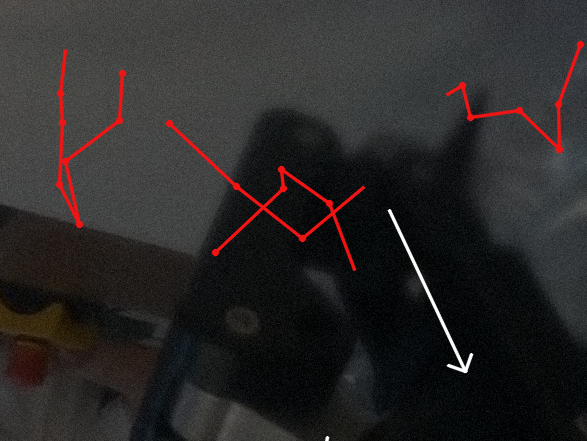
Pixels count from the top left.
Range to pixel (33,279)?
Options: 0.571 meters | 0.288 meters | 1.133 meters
1.133 meters
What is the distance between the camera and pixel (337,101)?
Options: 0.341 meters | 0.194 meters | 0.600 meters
0.341 meters
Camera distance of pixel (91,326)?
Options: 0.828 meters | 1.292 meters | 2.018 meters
1.292 meters
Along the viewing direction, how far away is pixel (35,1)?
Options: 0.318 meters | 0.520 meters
0.318 meters
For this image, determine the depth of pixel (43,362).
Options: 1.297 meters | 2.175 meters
1.297 meters
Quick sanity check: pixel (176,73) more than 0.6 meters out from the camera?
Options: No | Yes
No
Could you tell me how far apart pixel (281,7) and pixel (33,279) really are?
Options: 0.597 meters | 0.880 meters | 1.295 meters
0.880 meters
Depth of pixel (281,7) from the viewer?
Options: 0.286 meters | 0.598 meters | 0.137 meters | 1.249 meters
0.286 meters
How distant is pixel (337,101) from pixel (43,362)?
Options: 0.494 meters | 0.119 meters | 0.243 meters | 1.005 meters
1.005 meters
